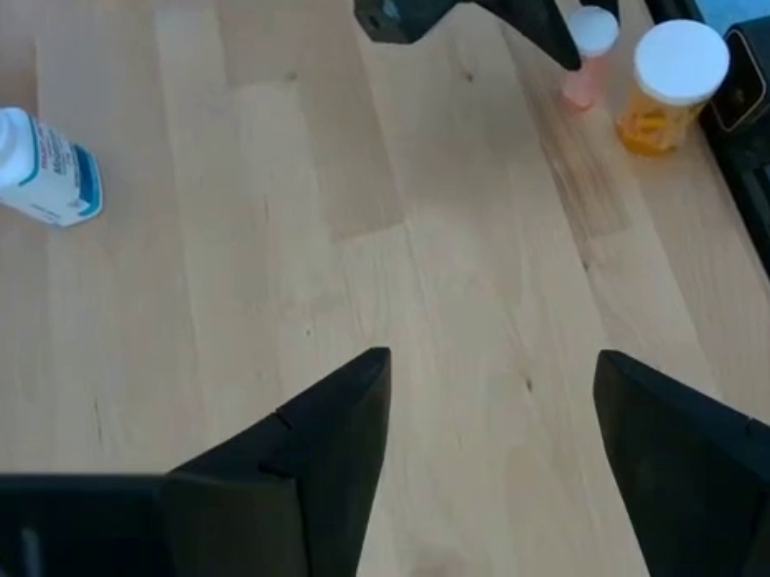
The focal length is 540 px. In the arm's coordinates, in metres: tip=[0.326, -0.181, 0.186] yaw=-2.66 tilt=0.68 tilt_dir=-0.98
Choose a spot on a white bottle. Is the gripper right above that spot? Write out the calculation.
White bottle: pixel (30, 170)
Where the gripper would land: (500, 431)
Offset right in the image ≈ -0.259 m
Offset up in the image ≈ 0.141 m
Image right, in the arm's axes = (cos(yaw), sin(yaw)) = (cos(-2.66), sin(-2.66)) = (-0.886, -0.463)
Image up, in the arm's axes = (-sin(yaw), cos(yaw)) = (0.463, -0.886)
Move = offset right × image right + offset up × image up = -0.259 × (-0.886, -0.463) + 0.141 × (0.463, -0.886) = (0.295, -0.005) m
New position = tip + move = (0.326, -0.181) + (0.295, -0.005) = (0.621, -0.186) m
Length of the move = √(0.295² + (-0.005)²) = 0.295 m
Lined up (within 0.02 m)? 0.295 ≥ 0.02, so no
